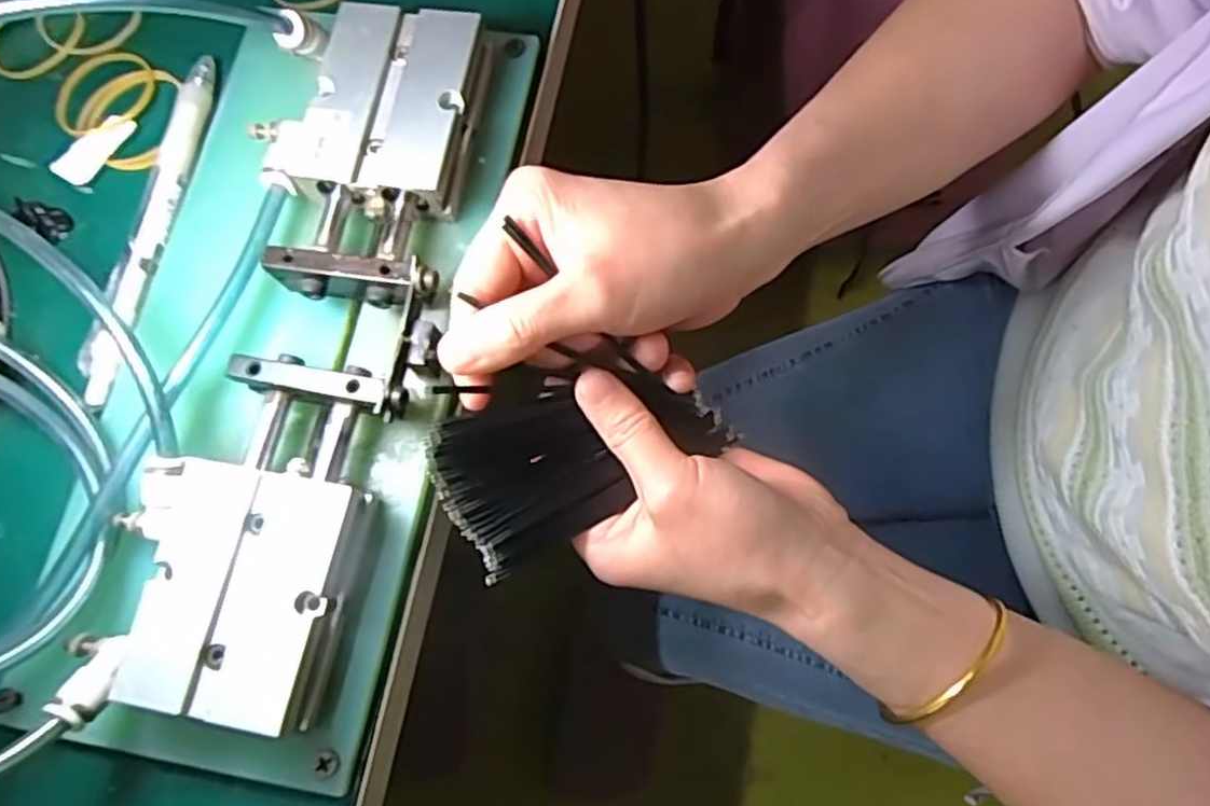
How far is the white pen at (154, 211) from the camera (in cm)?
28.3
